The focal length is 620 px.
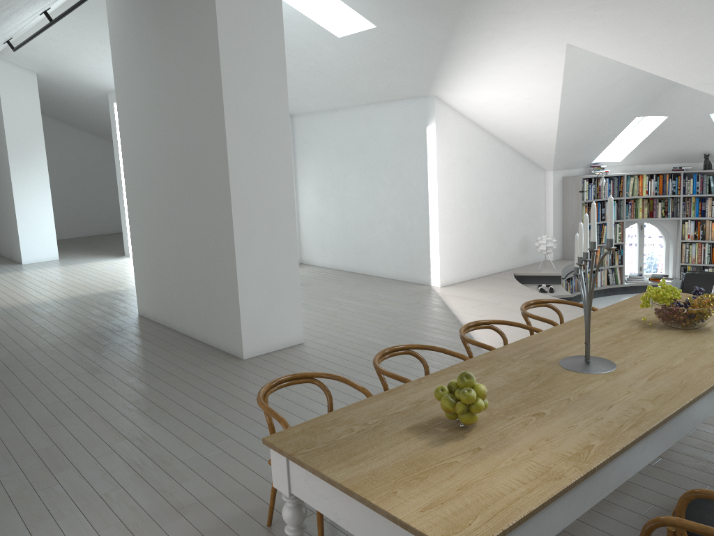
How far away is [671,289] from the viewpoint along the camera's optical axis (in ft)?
11.8

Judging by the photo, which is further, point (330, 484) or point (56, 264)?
point (56, 264)

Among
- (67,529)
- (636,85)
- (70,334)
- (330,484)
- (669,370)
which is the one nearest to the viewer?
(330,484)

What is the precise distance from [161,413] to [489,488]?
11.1ft

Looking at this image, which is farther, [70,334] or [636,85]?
[636,85]

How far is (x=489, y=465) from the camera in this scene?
2.12 meters

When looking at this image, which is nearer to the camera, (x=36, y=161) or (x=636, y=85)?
(x=636, y=85)

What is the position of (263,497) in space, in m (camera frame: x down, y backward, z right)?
(1.39, -3.48, -0.52)

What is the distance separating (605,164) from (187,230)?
7303mm

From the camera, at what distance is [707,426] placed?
13.3 feet

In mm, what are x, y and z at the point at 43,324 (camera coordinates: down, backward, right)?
(925, -7655, -3882)

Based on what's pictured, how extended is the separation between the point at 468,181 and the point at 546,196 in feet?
6.48

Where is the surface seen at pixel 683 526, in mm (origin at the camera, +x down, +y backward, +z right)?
(858, -1915, 1012)

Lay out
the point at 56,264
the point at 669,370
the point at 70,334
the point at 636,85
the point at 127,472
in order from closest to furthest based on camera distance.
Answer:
the point at 669,370 → the point at 127,472 → the point at 70,334 → the point at 636,85 → the point at 56,264

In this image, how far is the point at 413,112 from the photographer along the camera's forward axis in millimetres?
8586

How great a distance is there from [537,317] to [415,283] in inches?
186

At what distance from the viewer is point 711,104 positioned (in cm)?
896

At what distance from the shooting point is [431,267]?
871 cm

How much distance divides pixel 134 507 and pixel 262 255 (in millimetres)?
2884

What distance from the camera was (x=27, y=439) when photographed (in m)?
4.38

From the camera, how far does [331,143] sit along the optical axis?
1005 centimetres

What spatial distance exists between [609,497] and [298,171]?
838 cm

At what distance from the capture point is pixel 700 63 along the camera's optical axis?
19.1 feet
